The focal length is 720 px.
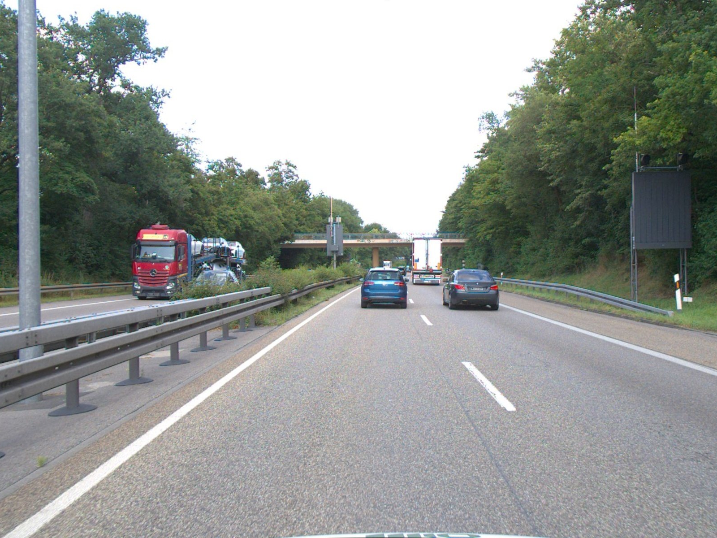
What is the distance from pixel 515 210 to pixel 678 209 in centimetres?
3149

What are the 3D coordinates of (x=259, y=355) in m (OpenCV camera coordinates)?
(-1.78, 1.49, 13.13)

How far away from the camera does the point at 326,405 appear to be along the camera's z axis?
833 centimetres

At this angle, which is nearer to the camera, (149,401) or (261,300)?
(149,401)

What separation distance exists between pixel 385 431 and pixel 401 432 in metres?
0.16

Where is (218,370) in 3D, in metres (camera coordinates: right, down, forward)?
(-2.16, 1.48, 11.21)

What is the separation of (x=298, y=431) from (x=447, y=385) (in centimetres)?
322

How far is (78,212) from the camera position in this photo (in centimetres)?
4533

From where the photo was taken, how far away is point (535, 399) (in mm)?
8689

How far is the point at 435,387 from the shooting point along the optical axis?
950 cm

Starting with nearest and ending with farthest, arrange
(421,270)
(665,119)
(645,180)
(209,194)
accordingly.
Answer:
1. (665,119)
2. (645,180)
3. (421,270)
4. (209,194)

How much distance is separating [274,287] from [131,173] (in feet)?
118

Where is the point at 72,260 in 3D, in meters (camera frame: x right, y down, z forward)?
(-19.12, -0.57, 49.14)

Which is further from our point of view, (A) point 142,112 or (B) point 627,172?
(A) point 142,112

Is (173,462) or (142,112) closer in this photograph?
(173,462)

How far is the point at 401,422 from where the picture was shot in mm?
7533

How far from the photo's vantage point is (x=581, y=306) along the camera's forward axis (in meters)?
29.3

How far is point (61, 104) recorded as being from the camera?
38889mm

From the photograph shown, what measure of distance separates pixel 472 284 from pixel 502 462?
767 inches

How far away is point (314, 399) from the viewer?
872 cm

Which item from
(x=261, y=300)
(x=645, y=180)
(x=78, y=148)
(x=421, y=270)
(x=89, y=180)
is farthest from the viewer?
(x=421, y=270)

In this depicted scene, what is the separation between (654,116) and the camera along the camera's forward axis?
2815cm

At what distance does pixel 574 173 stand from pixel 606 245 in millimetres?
5221
